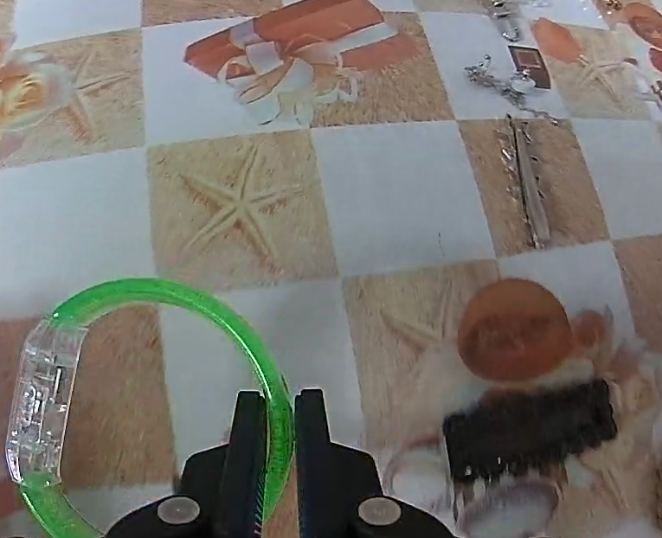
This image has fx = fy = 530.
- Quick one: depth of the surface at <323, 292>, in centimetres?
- ~19.4 centimetres.
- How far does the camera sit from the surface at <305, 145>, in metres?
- ~0.210 metres.
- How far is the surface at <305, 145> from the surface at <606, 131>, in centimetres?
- ~15.9 centimetres.
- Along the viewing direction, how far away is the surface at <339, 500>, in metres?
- ~0.079 metres.
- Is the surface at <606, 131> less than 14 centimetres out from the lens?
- No.
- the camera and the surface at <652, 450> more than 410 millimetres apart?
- No.
